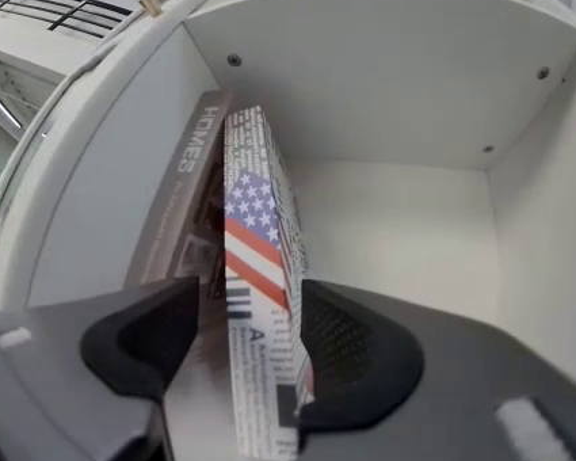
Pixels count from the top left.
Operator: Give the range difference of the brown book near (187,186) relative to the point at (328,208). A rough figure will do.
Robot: -16cm
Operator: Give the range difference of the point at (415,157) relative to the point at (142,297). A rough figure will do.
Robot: 21cm
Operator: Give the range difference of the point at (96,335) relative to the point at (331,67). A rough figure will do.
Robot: -12cm
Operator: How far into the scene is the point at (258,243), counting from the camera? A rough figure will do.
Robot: 12cm
